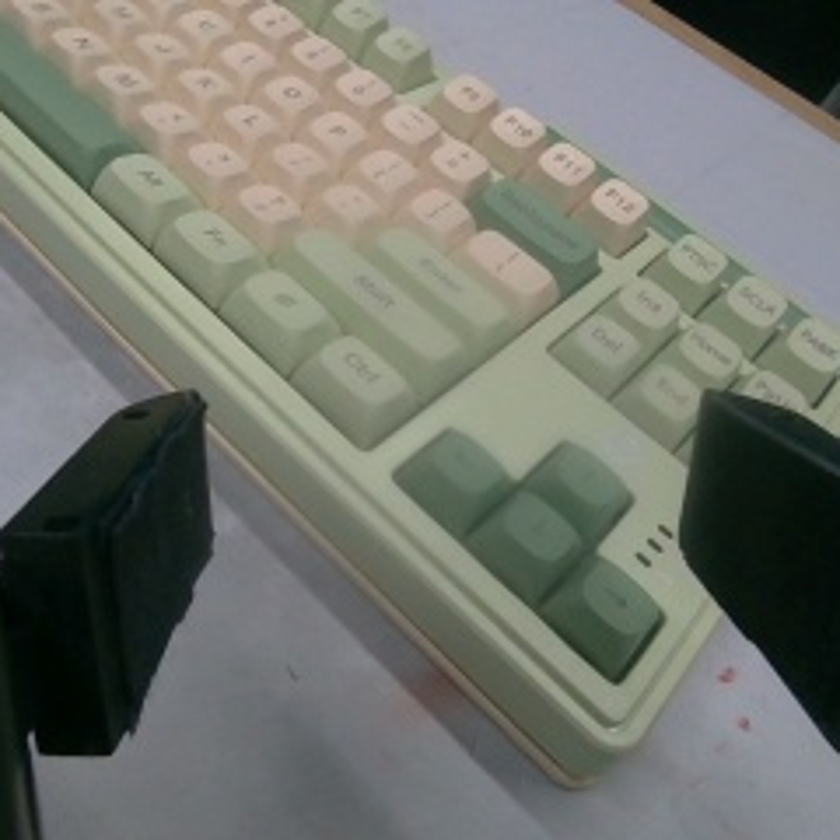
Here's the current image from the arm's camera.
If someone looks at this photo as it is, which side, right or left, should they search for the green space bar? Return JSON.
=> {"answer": "left"}
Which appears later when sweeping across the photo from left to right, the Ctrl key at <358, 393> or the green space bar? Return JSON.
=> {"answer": "the Ctrl key"}
